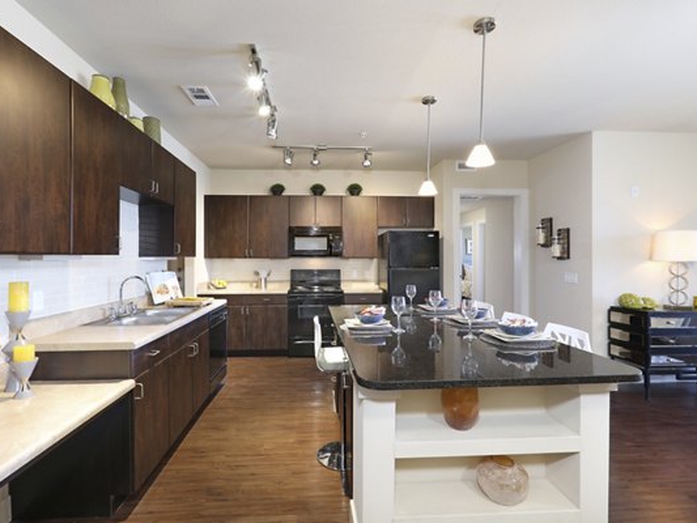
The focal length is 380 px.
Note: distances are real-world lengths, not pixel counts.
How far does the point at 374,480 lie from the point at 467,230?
862cm

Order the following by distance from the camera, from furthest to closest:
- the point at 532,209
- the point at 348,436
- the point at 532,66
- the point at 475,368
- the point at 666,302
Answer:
the point at 532,209
the point at 666,302
the point at 532,66
the point at 348,436
the point at 475,368

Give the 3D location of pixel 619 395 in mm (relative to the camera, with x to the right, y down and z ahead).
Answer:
(2631, 1307, 3824)

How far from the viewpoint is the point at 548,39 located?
7.80 feet

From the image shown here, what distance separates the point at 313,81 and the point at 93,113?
1501 mm

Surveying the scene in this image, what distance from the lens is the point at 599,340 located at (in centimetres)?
410

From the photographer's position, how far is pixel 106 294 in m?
2.74

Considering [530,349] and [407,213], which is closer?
[530,349]

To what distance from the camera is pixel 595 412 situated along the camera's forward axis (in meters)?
1.58

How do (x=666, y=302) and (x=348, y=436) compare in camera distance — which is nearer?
(x=348, y=436)

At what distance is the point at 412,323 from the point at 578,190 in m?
2.95

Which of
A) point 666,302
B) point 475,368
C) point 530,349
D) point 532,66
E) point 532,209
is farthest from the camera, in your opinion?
point 532,209

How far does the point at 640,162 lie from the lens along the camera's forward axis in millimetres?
4126

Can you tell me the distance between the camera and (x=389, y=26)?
7.24 ft

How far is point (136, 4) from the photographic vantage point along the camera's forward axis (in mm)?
1954

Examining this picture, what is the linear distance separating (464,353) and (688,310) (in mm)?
3387

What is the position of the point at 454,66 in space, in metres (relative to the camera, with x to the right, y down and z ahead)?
(0.73, -1.35, 2.66)

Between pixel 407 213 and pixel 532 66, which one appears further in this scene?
pixel 407 213

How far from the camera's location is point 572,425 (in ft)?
5.35

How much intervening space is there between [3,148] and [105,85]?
1.13m

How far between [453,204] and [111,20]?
13.8 ft

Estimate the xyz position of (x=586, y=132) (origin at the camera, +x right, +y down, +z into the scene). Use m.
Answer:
(2.50, -1.36, 4.12)

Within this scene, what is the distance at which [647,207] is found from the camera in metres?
4.13
